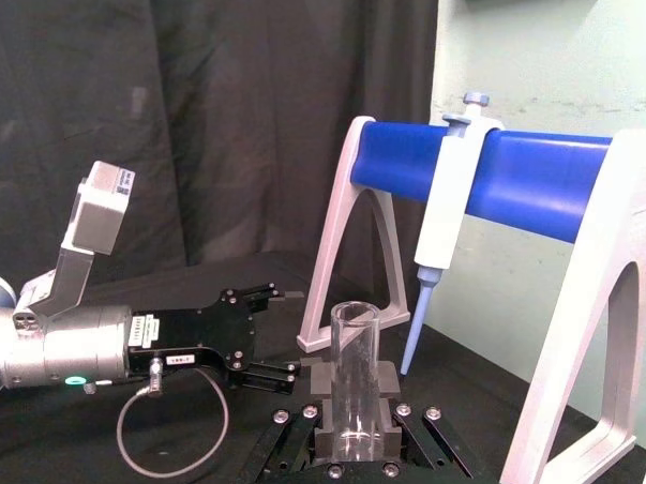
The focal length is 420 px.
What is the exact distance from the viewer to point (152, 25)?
0.608 metres

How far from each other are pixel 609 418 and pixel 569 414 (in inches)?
2.18

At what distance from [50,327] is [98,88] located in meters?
0.435

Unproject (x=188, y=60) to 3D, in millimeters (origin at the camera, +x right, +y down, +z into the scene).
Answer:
(-213, -287, 661)

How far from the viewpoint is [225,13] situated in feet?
2.185

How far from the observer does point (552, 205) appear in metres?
0.284

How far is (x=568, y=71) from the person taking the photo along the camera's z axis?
63.4cm

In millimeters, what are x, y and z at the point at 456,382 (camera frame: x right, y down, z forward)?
(148, 156, 466)

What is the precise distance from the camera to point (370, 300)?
0.649m

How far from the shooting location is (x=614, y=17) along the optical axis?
57.4cm

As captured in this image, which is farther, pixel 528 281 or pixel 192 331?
pixel 528 281

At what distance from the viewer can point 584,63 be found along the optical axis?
0.614 metres

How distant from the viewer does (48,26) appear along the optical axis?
54.7cm

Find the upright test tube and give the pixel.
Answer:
(356, 342)

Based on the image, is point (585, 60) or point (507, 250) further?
point (507, 250)

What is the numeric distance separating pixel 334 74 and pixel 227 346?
590 mm

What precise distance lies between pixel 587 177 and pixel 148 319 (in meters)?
0.333

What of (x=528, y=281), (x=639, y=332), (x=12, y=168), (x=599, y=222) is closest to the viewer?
(x=599, y=222)
